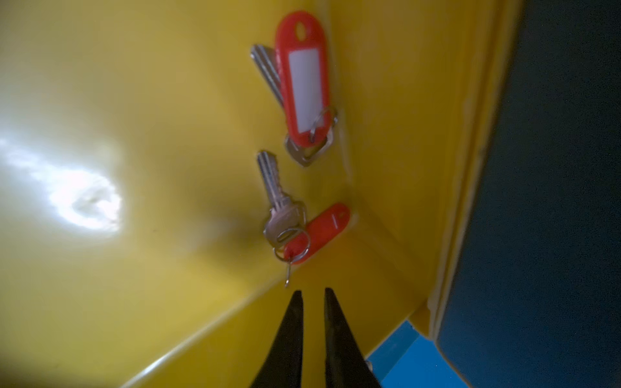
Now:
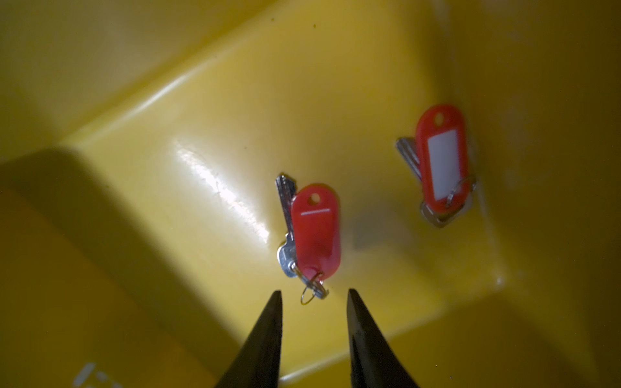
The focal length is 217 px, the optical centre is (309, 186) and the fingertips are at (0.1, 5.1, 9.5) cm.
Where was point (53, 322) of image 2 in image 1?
out of view
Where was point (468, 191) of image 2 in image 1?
[330, 124]
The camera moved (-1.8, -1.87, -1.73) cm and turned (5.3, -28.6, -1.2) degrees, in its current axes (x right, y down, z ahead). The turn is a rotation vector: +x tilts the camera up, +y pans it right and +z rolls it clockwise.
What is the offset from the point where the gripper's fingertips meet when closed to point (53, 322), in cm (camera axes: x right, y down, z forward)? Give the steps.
In image 1: out of view, so can't triangulate
Depth by eye: about 8.8 cm
Right of the camera: about -10.4 cm
Down from the camera: about 5.2 cm
From the fingertips = (right, down, depth) - fingertips = (-10.4, 5.2, 8.8) - (0.1, 5.1, 9.5) = (-10.5, 0.1, -0.7) cm
Would closing now pinch that exact spot? no
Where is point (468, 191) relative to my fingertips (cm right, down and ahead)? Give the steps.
In image 1: (330, 124)
Lens distortion: small, but non-square pixels can throw off triangulation
Depth by eye: about 11.1 cm
Right of the camera = (x - centre x) * depth / focal length = (468 - 309) * 11.1 / 217 = 8.1 cm
Down from the camera = (y - centre y) * depth / focal length = (191 - 186) * 11.1 / 217 = 0.3 cm
From the fingertips = (right, down, depth) - fingertips = (8.1, 0.3, 11.1) - (0.1, 5.1, 9.5) = (8.0, -4.8, 1.6) cm
Would closing now pinch that exact spot? no
